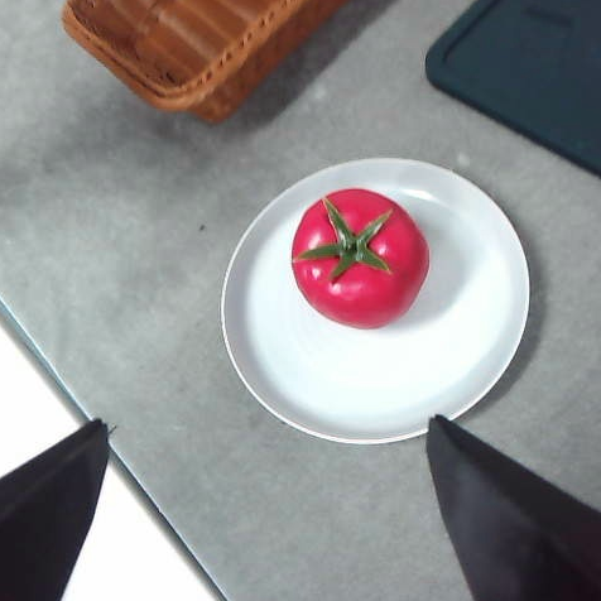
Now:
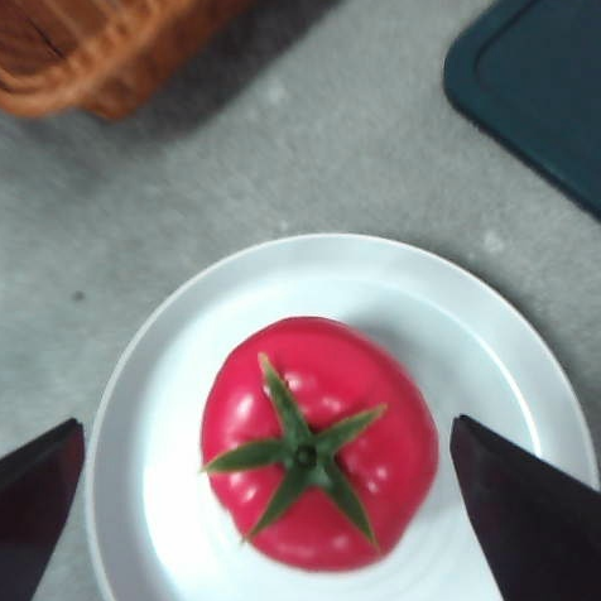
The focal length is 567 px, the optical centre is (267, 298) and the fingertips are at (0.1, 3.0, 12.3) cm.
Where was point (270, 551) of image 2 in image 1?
[333, 300]
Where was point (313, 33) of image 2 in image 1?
[342, 56]
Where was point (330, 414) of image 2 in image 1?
[364, 225]
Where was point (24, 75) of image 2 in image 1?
[174, 86]
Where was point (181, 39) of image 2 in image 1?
[259, 66]
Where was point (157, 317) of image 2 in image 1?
[258, 220]
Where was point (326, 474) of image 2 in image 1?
[362, 253]
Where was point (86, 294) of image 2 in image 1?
[207, 226]
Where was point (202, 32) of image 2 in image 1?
[271, 62]
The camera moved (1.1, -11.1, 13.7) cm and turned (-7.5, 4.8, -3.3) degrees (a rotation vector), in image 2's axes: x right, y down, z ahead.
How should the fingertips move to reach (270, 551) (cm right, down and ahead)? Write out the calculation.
In image 1: (333, 300)
Lens distortion: small
With the camera's turn undone = (333, 300) rotated by (7.5, -4.8, 3.3) degrees = (287, 228)
Shift in y = 228 - 551 = -323 px
Pixels from centre = 228 - 298 = -70 px
Depth = (focal length · move down - pixels from centre · move ahead) / shift = (567 · (-11.1) - (-70) · 13.7) / (-323) = (-6293.7 - (-959)) / (-323) = -5334.7 / (-323) = 16.5 cm
Right of the camera = (x - centre x) · depth / focal length = (270 - 267) · 16.5 / 567 = 0.1 cm
Down from the camera = (y - centre y) · depth / focal length = (551 - 298) · 16.5 / 567 = 7.4 cm
Offset = (right, down, depth) - fingertips = (0.1, 7.4, 16.5) - (0.1, 3.0, 12.3) = (0.0, 4.4, 4.2) cm
If I closed now, would that point be between the fingertips? no
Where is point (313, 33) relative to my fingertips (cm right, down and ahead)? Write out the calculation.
In image 1: (342, 56)
Lens distortion: small
With the camera's turn undone = (342, 56) rotated by (7.5, -4.8, 3.3) degrees = (314, -31)
Shift in y = -31 - 33 = -64 px
Pixels from centre = -31 - 298 = -329 px
Depth = (focal length · move down - pixels from centre · move ahead) / shift = (567 · (-11.1) - (-329) · 13.7) / (-64) = (-6293.7 - (-4507.3)) / (-64) = -1786.4 / (-64) = 27.9 cm
Right of the camera = (x - centre x) · depth / focal length = (313 - 267) · 27.9 / 567 = 2.3 cm
Down from the camera = (y - centre y) · depth / focal length = (33 - 298) · 27.9 / 567 = -13.0 cm
Offset = (right, down, depth) - fingertips = (2.3, -13.0, 27.9) - (0.1, 3.0, 12.3) = (2.2, -16.0, 15.6) cm
If I closed now, would that point be between the fingertips? no
